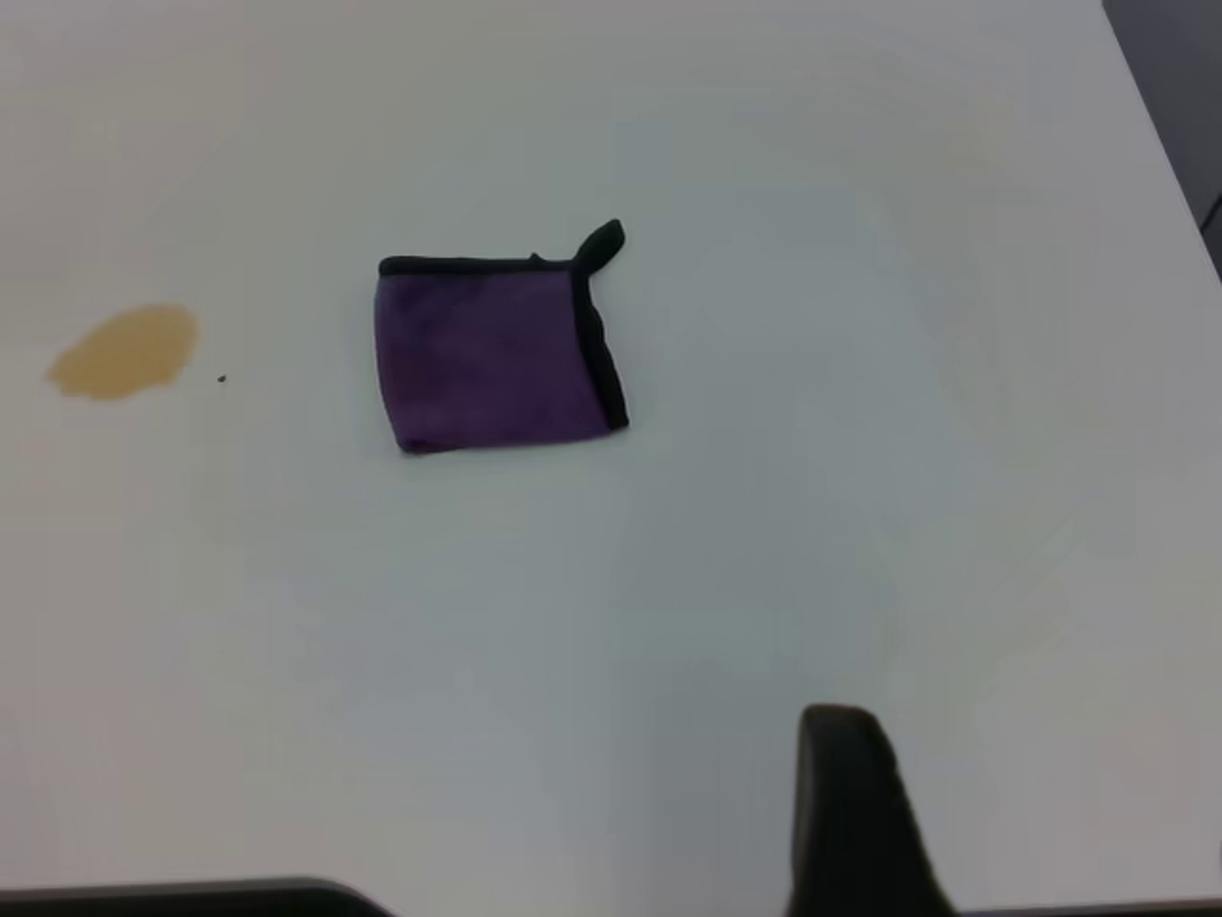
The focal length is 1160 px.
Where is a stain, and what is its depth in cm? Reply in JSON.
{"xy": [138, 352], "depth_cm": 59.3}
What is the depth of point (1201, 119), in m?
0.807
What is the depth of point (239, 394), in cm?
57.9
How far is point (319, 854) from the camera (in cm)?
46.1
